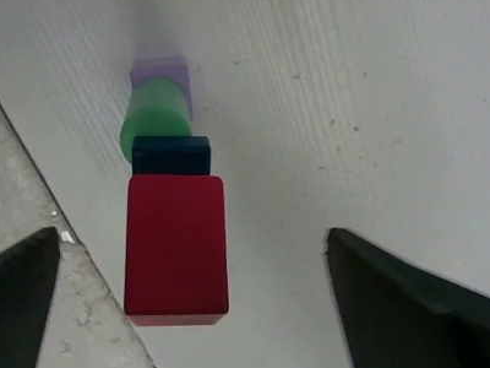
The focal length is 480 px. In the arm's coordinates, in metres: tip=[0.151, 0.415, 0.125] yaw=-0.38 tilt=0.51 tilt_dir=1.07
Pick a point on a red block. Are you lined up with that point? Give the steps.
Red block: pixel (177, 265)
Spot straight below the gripper: (196, 217)
Offset right in the picture ≈ -0.006 m
Offset up in the picture ≈ -0.011 m
Picture right, in the arm's axes = (cos(yaw), sin(yaw)) = (cos(-0.38), sin(-0.38)) = (0.929, -0.371)
Picture up, in the arm's axes = (-sin(yaw), cos(yaw)) = (0.371, 0.929)
Move = offset right × picture right + offset up × picture up = -0.006 × (0.929, -0.371) + (-0.011) × (0.371, 0.929) = (-0.010, -0.008) m
Goal = tip + move = (0.151, 0.415) + (-0.010, -0.008) = (0.141, 0.407) m
Length of the move = √((-0.010)² + (-0.008)²) = 0.013 m
Lined up (within 0.02 m)? 0.013 < 0.02, so yes
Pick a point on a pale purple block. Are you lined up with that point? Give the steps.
Pale purple block: pixel (172, 68)
Spot straight below the gripper: (196, 217)
Offset right in the picture ≈ -0.006 m
Offset up in the picture ≈ 0.030 m
Picture right, in the arm's axes = (cos(yaw), sin(yaw)) = (cos(-0.38), sin(-0.38)) = (0.929, -0.371)
Picture up, in the arm's axes = (-sin(yaw), cos(yaw)) = (0.371, 0.929)
Move = offset right × picture right + offset up × picture up = -0.006 × (0.929, -0.371) + 0.030 × (0.371, 0.929) = (0.006, 0.030) m
Goal = tip + move = (0.151, 0.415) + (0.006, 0.030) = (0.157, 0.445) m
Length of the move = √(0.006² + 0.030²) = 0.031 m
Lined up (within 0.02 m)? 0.031 ≥ 0.02, so no
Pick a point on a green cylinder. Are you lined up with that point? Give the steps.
Green cylinder: pixel (158, 112)
Spot straight below the gripper: (196, 217)
Offset right in the picture ≈ -0.012 m
Offset up in the picture ≈ 0.023 m
Picture right, in the arm's axes = (cos(yaw), sin(yaw)) = (cos(-0.38), sin(-0.38)) = (0.929, -0.371)
Picture up, in the arm's axes = (-sin(yaw), cos(yaw)) = (0.371, 0.929)
Move = offset right × picture right + offset up × picture up = -0.012 × (0.929, -0.371) + 0.023 × (0.371, 0.929) = (-0.003, 0.026) m
Goal = tip + move = (0.151, 0.415) + (-0.003, 0.026) = (0.148, 0.441) m
Length of the move = √((-0.003)² + 0.026²) = 0.026 m
Lined up (within 0.02 m)? 0.026 ≥ 0.02, so no
